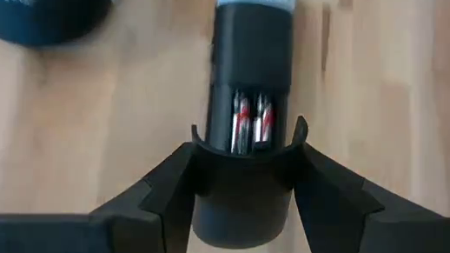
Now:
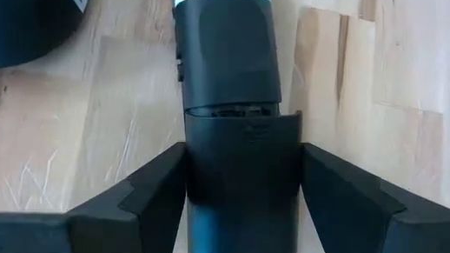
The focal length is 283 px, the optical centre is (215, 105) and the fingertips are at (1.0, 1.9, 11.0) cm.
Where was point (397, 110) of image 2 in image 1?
[372, 82]
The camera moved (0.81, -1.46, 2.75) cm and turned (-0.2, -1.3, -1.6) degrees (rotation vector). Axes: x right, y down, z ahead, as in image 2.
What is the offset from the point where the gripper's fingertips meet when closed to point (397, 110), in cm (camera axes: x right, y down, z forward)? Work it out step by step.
Same point in image 1: (372, 82)
Lens distortion: small
With the camera's turn undone = (372, 82) rotated by (0.2, 1.3, 1.6) degrees = (381, 85)
Shift in y = 85 - 110 = -25 px
Pixels from centre = 85 - 105 = -20 px
Depth = (focal length * move down - pixels from centre * move ahead) / shift = (283 * (-1.46) - (-20) * 2.75) / (-25) = (-413.18 - (-55)) / (-25) = -358.18 / (-25) = 14.3 cm
Right of the camera = (x - centre x) * depth / focal length = (397 - 215) * 14.3 / 283 = 9.2 cm
Down from the camera = (y - centre y) * depth / focal length = (110 - 105) * 14.3 / 283 = 0.3 cm
From the fingertips = (right, down, depth) - fingertips = (9.2, 0.3, 14.3) - (1.0, 1.9, 11.0) = (8.2, -1.6, 3.3) cm
Is that point where the fingertips would close? no
